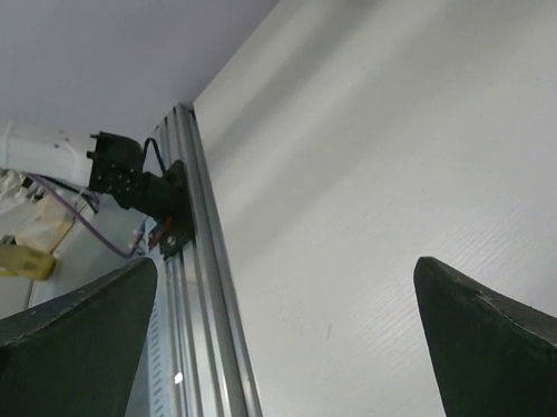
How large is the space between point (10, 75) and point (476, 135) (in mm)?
827

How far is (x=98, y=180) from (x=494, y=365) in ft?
1.974

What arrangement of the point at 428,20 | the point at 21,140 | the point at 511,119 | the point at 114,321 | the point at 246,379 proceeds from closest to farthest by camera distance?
the point at 114,321, the point at 511,119, the point at 246,379, the point at 428,20, the point at 21,140

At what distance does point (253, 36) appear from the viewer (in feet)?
2.625

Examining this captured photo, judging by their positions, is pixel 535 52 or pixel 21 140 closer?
pixel 535 52

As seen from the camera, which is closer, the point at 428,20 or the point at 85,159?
the point at 428,20

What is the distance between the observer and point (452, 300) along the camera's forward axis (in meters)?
0.114

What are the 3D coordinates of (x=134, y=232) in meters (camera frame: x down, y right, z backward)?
(0.043, -0.255, -0.782)

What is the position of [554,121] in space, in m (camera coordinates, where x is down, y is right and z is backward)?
(-0.065, 0.205, -0.314)

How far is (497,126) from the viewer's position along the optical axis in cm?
34.7

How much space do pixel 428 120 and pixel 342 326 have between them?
206mm

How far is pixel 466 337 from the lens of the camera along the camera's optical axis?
10.5cm

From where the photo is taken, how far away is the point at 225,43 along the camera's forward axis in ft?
2.852

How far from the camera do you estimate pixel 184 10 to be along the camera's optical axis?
815mm

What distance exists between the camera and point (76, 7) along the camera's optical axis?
77.2cm

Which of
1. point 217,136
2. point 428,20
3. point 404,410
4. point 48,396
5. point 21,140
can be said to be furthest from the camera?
point 217,136

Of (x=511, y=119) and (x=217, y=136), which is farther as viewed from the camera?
(x=217, y=136)

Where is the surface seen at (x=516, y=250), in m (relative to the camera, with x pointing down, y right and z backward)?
(0.029, 0.165, -0.294)

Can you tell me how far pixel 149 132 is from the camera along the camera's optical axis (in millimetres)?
959

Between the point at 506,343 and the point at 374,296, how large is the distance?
28.5 centimetres

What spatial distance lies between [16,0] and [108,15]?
144mm

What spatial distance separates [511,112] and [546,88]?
0.030 m

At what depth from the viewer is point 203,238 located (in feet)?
1.986
